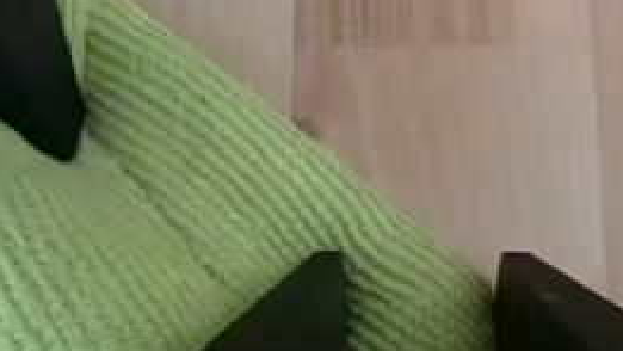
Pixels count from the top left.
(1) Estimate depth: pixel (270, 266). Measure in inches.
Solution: ~4.3 in.
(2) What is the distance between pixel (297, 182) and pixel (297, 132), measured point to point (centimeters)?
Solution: ~0.8 cm.
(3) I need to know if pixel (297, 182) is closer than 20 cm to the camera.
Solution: Yep.
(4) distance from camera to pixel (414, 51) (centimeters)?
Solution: ~12.0 cm.
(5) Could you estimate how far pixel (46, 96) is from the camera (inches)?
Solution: ~3.9 in.
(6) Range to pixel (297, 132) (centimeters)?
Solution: ~11.4 cm.
